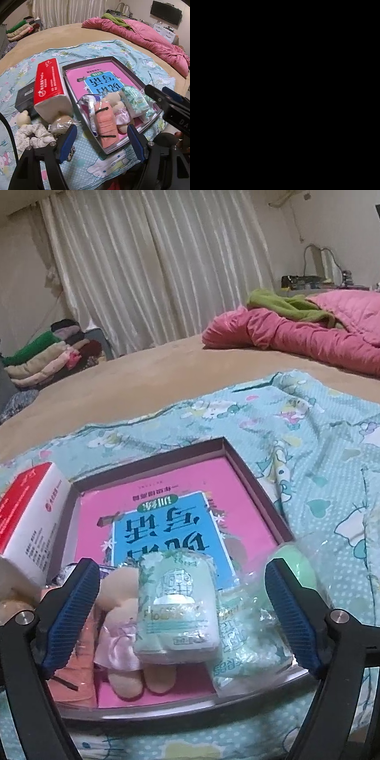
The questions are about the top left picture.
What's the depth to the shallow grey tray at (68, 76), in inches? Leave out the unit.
11.9
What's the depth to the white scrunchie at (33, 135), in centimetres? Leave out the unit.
14.3
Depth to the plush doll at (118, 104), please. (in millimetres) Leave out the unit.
201
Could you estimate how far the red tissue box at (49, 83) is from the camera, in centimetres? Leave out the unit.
17.7
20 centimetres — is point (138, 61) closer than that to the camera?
No
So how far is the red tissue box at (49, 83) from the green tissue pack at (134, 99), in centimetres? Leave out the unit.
19.0
